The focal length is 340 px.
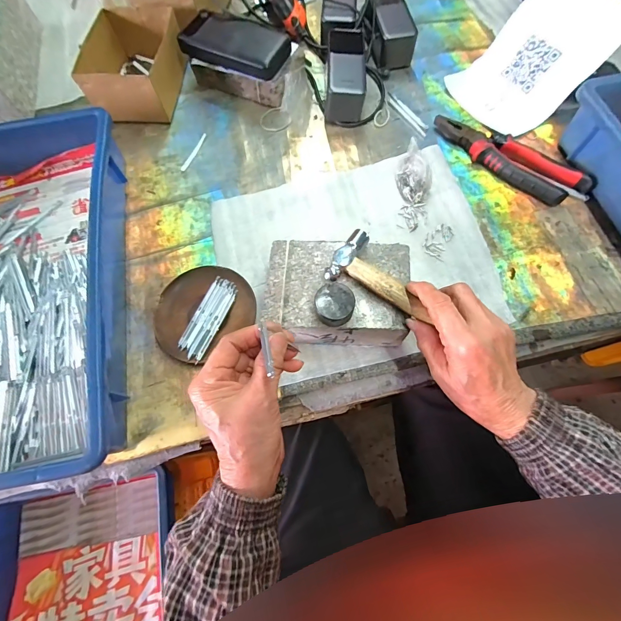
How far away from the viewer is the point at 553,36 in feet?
1.566

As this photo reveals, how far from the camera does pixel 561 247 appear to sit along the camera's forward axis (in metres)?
0.432

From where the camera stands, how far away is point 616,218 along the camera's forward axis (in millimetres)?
428

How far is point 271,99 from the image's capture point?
0.503m

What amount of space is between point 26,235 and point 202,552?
45.7 centimetres

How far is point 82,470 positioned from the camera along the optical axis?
0.918 ft

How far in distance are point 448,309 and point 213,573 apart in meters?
0.253

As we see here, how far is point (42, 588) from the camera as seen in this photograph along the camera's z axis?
0.540m

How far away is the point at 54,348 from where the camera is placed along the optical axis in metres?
0.372

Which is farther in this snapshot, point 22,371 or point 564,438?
point 22,371

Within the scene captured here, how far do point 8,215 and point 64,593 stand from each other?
58.0 centimetres

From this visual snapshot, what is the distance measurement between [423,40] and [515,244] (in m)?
0.420

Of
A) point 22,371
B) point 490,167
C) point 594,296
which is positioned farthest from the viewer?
point 490,167

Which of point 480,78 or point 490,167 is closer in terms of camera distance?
point 490,167

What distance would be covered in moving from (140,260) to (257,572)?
14.45 inches

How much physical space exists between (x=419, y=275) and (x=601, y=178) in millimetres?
262

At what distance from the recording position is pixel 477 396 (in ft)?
0.909

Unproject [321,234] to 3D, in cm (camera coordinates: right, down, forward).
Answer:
(1.3, -9.7, 43.7)

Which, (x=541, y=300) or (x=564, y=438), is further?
(x=541, y=300)

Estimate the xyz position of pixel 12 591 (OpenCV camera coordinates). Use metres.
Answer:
(-0.470, 0.443, 0.537)

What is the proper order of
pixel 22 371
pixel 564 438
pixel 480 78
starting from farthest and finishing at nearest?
pixel 480 78, pixel 22 371, pixel 564 438

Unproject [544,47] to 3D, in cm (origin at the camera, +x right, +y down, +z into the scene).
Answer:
(33.2, -37.4, 48.6)

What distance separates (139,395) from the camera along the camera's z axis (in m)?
0.377
